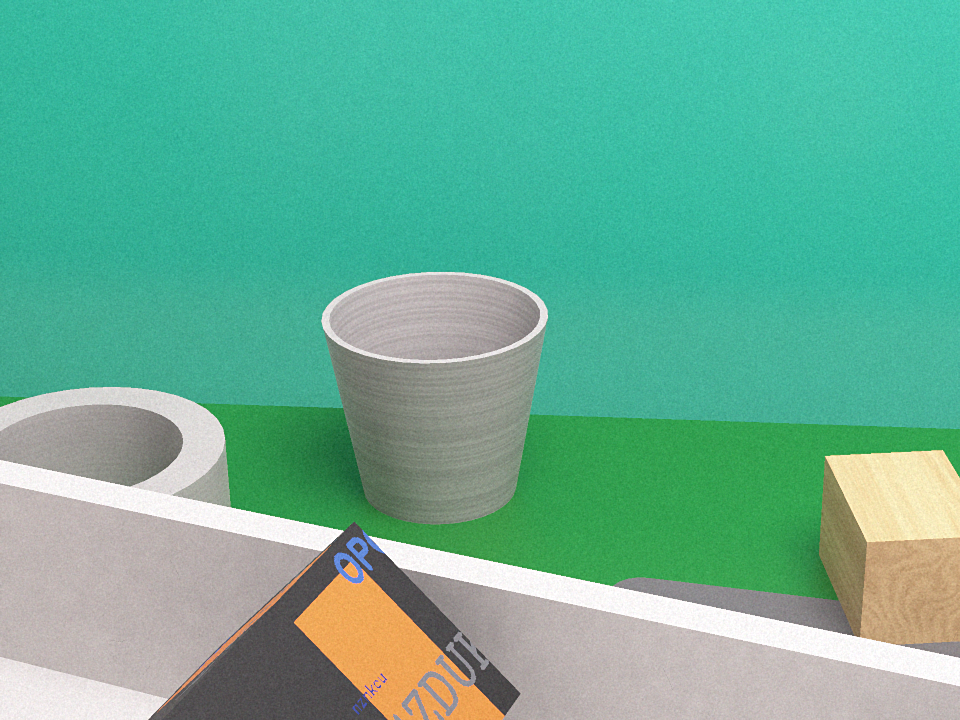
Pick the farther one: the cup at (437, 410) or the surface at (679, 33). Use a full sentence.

Of the cup at (437, 410) and the surface at (679, 33), the camera is farther from the surface at (679, 33).

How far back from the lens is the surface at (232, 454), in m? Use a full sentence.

The distance from the camera to the surface at (232, 454) is 0.842 m.

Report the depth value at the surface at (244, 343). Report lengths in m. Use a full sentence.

Judging by eye, the surface at (244, 343) is 0.986 m from the camera.

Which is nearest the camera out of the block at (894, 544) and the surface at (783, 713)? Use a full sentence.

Between the block at (894, 544) and the surface at (783, 713), the one that comes first in depth is the surface at (783, 713).

